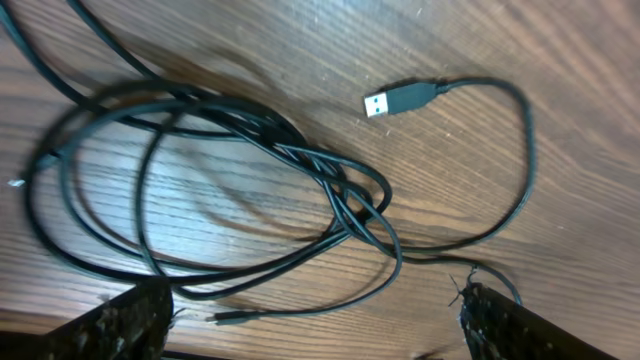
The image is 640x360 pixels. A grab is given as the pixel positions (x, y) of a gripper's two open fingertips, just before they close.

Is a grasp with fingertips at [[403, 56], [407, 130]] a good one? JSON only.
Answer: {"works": true}

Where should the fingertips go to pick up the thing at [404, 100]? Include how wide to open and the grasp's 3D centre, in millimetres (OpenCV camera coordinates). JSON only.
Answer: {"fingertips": [[413, 60], [420, 119]], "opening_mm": 37, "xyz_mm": [57, -53, 193]}

